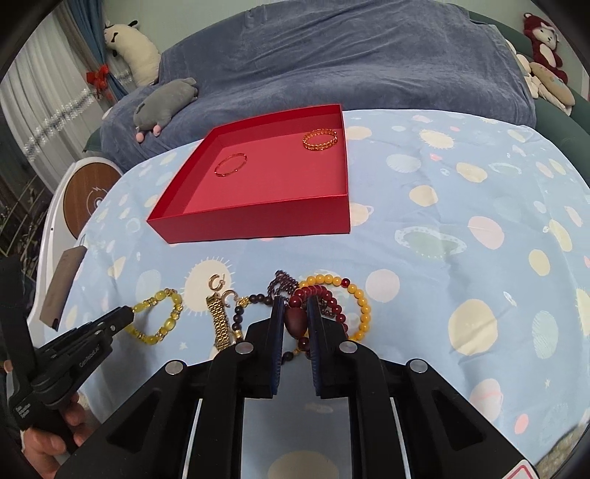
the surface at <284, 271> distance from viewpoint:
21.4 centimetres.
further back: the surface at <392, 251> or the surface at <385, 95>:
The surface at <385, 95>.
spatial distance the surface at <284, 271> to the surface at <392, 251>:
10.4 centimetres.
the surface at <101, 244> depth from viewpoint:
34.9 centimetres.
